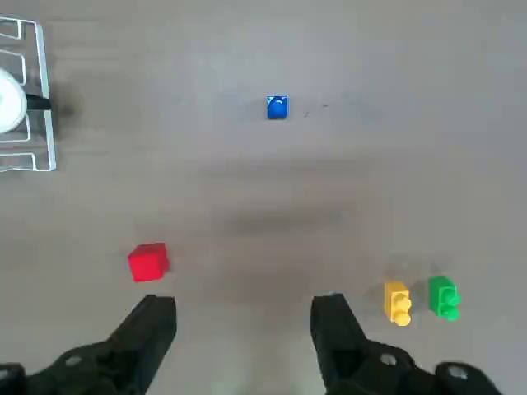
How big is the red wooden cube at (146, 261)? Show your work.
Actual size ≈ 6.4 cm
Edges: (129, 265), (167, 258)
Size in the image = √((167 - 129)² + (265 - 258)²) = 39 px
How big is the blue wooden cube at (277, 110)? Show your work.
Actual size ≈ 3.3 cm
Edges: (277, 96), (277, 118)
Size in the image = 118 - 96 = 22 px
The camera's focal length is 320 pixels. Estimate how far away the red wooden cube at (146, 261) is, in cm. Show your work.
Distance = focal length · actual size / size in the image = 320 · 6.4 / 39 = 52.5 cm
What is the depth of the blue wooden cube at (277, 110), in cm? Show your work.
Distance = focal length · actual size / size in the image = 320 · 3.3 / 22 = 48.0 cm
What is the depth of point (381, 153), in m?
0.54
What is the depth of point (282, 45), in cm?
49.5
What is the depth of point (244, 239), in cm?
57.7
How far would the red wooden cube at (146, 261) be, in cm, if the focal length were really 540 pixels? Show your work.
Distance = focal length · actual size / size in the image = 540 · 6.4 / 39 = 88.6 cm
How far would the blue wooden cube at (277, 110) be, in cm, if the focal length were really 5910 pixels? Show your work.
Distance = focal length · actual size / size in the image = 5910 · 3.3 / 22 = 886.5 cm
